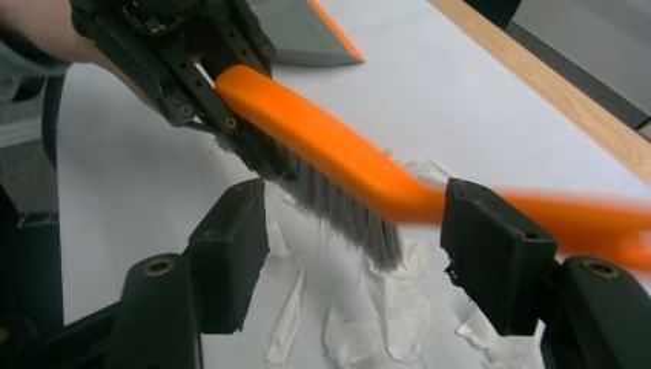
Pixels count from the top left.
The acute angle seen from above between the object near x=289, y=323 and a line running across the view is 71 degrees.
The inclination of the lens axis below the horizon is 55 degrees.
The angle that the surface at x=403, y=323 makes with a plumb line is 87 degrees.
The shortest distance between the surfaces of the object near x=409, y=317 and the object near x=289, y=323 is 5.9 cm.
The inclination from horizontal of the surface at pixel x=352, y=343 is 1 degree.
